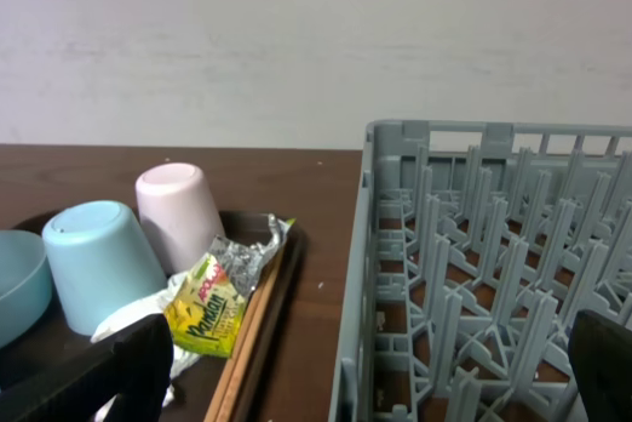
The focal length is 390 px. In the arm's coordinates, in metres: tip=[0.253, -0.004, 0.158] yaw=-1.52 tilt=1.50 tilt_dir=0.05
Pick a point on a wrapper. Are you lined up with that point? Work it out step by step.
Wrapper: at (217, 307)
Spot straight below the gripper: below the image
Offset right in the image ≈ -0.121 m
Offset up in the image ≈ 0.159 m
Image right, in the arm's axes = (cos(yaw), sin(yaw)) = (cos(-1.52), sin(-1.52)) = (0.051, -0.999)
Image up, in the arm's axes = (-sin(yaw), cos(yaw)) = (0.999, 0.051)
Move = offset right * image right + offset up * image up = -0.121 * (0.051, -0.999) + 0.159 * (0.999, 0.051) = (0.153, 0.129) m
Goal = tip + move = (0.253, -0.004) + (0.153, 0.129) = (0.406, 0.125) m
Distance to move = sqrt(0.153^2 + 0.129^2) = 0.200 m
Lined up (within 0.02 m)? 0.200 >= 0.02, so no
